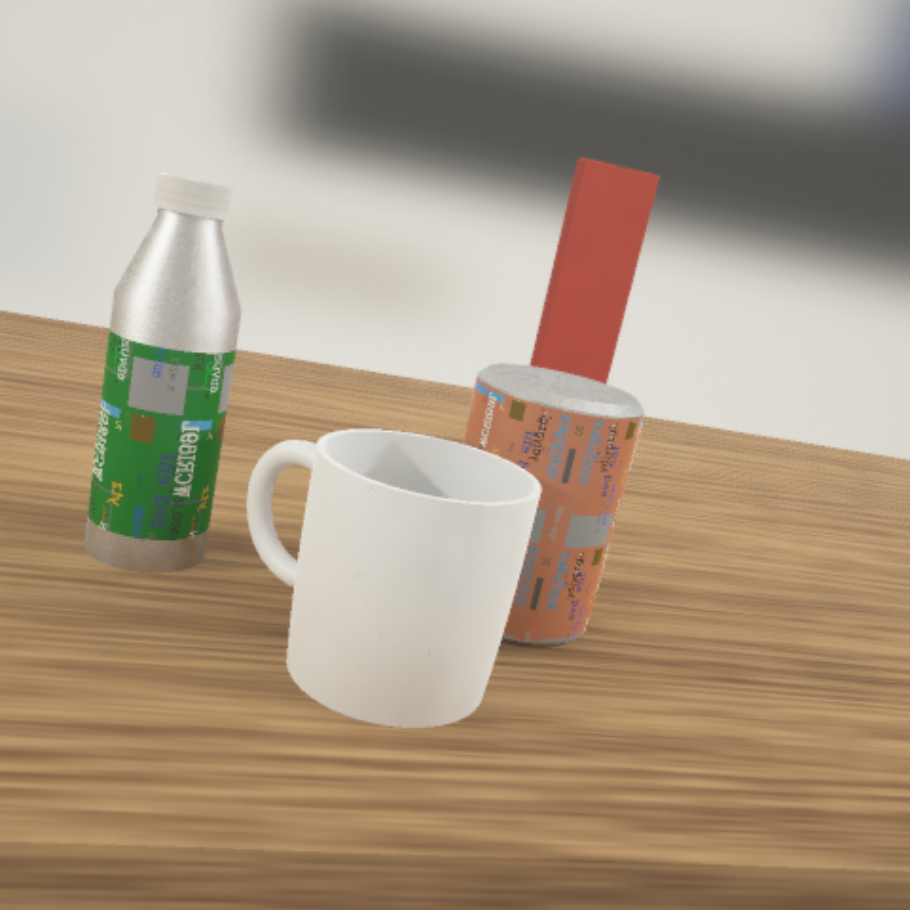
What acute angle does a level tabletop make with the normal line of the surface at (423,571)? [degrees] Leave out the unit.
1
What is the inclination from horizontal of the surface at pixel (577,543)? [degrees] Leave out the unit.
90
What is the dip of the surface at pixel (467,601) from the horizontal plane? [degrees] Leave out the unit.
89
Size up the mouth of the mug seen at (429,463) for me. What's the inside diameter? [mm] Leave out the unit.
76
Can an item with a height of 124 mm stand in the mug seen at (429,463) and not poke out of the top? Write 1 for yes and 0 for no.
0
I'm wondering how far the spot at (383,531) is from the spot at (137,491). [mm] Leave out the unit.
137
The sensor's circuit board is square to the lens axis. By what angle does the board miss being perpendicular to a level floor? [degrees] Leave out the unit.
14
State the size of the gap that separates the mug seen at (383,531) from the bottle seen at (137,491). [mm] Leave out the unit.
27
